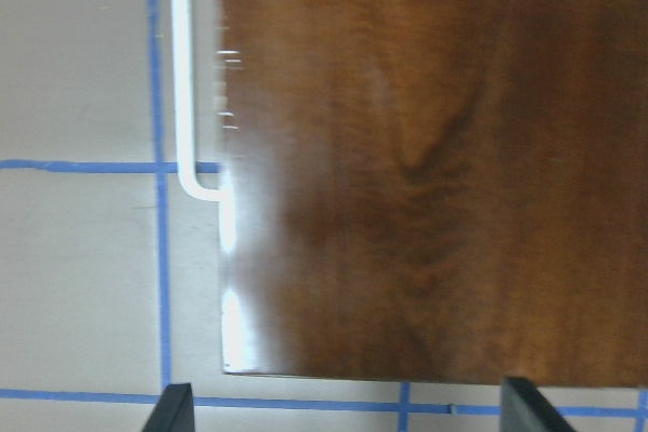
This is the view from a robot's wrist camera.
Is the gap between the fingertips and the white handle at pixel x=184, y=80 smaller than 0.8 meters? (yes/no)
yes
